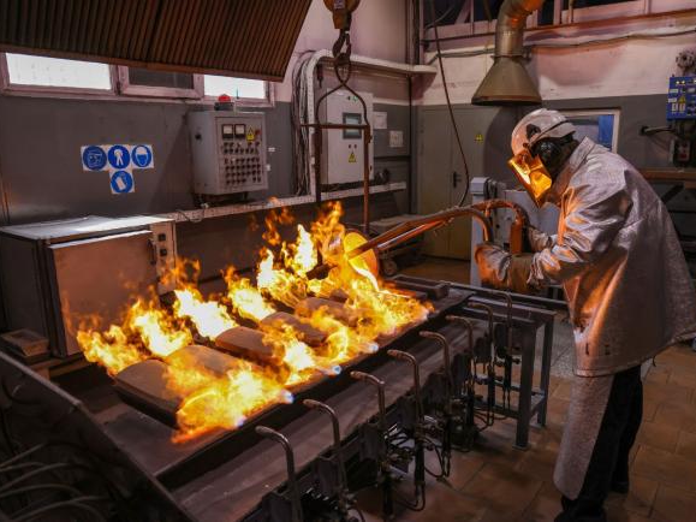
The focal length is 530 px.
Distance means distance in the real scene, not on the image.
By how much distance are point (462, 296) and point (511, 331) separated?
0.37m

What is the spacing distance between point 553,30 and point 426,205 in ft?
8.77

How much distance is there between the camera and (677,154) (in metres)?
5.35

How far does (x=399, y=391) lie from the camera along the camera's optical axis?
2.06m

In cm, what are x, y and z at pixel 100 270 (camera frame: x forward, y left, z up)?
(316, 145, -5)

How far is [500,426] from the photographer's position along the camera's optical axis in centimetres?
327

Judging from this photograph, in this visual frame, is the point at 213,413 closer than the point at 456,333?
Yes

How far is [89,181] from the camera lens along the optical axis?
12.8ft

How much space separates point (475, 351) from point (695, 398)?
206 cm

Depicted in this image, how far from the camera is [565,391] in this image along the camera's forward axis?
3.68m

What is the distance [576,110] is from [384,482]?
218 inches

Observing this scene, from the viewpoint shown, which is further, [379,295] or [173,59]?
[379,295]

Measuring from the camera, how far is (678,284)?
213cm

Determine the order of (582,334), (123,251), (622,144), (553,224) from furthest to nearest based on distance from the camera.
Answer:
1. (622,144)
2. (553,224)
3. (123,251)
4. (582,334)

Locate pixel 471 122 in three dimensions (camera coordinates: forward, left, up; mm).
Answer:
(6836, -1609, 1802)

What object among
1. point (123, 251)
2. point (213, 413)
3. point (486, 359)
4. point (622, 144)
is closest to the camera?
point (213, 413)

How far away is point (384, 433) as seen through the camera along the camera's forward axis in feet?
6.00

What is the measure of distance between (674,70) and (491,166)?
2.22m

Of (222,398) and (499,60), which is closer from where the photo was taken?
(222,398)

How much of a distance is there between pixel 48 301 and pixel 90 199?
1.13 meters

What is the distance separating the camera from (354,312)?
244cm

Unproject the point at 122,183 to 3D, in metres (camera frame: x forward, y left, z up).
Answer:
(4.10, 1.72, 0.59)

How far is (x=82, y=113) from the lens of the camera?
380 cm
